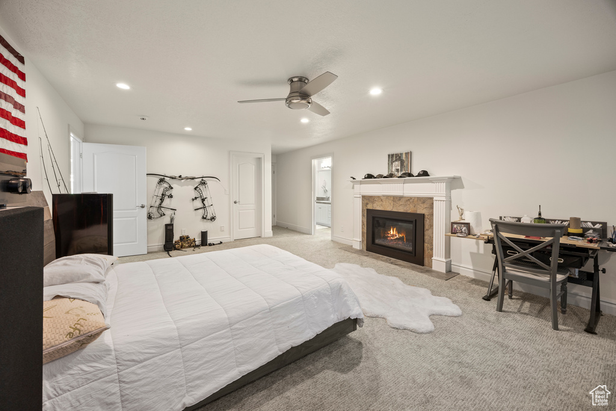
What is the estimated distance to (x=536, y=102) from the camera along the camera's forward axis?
3053 millimetres

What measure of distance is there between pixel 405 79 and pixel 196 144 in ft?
14.8

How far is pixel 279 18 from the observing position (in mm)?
1787

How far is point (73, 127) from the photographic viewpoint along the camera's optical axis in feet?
12.2

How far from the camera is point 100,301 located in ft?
4.58

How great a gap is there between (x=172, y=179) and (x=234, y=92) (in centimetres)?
309

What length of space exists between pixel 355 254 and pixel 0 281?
482 centimetres

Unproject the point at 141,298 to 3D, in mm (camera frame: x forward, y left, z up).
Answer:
(1636, 1076, -597)

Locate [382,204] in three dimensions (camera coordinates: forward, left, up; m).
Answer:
(4.84, -1.42, 0.01)

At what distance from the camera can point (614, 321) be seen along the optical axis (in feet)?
8.02

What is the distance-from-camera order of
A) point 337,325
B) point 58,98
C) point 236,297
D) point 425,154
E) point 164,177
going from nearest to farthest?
point 236,297 → point 337,325 → point 58,98 → point 425,154 → point 164,177

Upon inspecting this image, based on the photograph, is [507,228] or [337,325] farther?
[507,228]

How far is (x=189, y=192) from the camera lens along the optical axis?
552 centimetres

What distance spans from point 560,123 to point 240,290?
152 inches

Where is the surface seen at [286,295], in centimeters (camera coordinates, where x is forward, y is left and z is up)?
(172, 15, -61)

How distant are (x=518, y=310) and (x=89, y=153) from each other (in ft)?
20.9

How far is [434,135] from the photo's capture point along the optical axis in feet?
13.4

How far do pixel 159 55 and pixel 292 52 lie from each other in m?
1.19

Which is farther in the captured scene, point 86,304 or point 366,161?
point 366,161

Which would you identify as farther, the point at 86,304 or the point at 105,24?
the point at 105,24

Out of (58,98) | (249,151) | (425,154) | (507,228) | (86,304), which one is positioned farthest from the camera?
(249,151)

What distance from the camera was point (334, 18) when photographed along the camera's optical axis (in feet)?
5.85

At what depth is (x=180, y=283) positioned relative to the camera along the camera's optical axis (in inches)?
75.0
